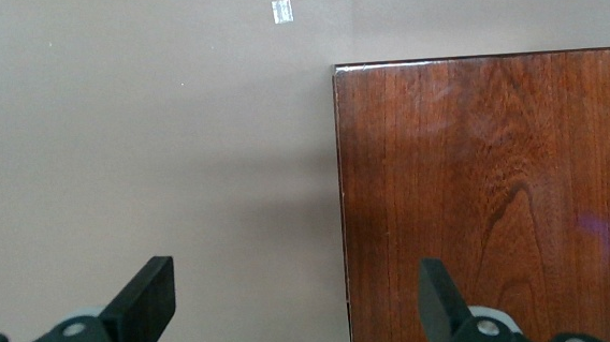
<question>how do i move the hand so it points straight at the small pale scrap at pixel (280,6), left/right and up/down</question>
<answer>Left by 4.7 cm / up by 16.5 cm</answer>
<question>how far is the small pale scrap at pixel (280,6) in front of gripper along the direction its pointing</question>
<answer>~40.2 cm</answer>
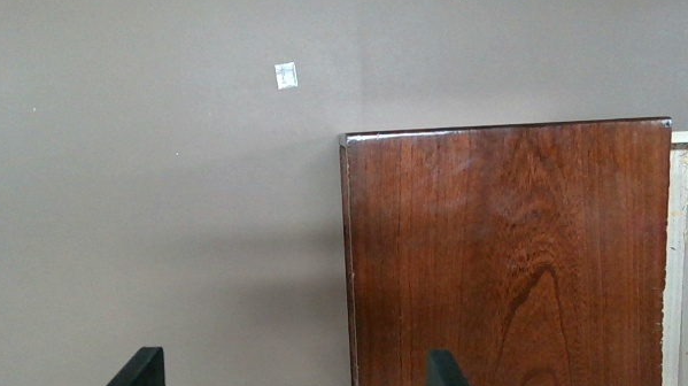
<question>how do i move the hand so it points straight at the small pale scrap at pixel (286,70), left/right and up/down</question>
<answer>Left by 3.6 cm / up by 17.5 cm</answer>
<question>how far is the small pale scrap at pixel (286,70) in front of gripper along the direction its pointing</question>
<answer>~39.4 cm</answer>
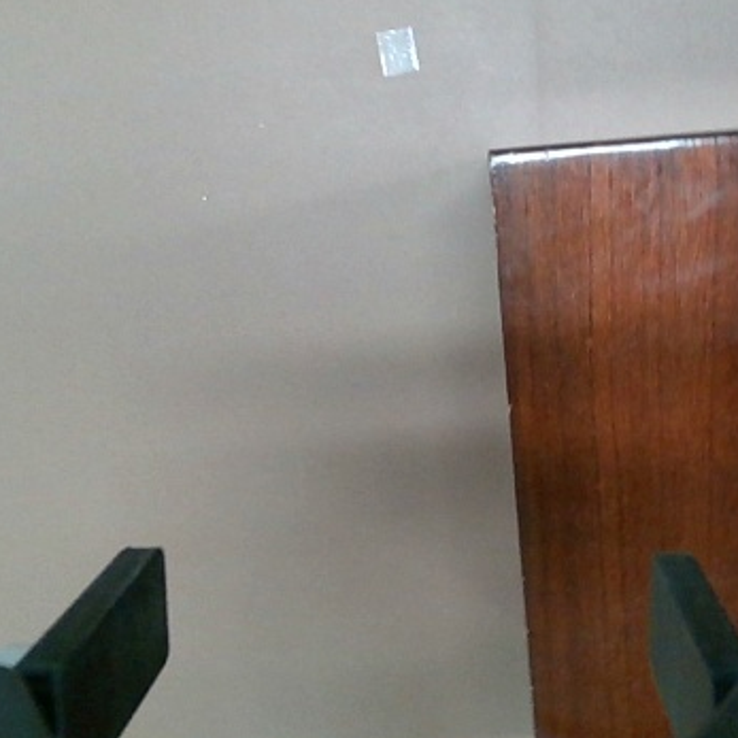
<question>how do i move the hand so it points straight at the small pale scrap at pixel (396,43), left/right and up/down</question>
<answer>Left by 3.4 cm / up by 17.3 cm</answer>
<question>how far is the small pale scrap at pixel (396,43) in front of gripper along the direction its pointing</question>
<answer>~40.4 cm</answer>
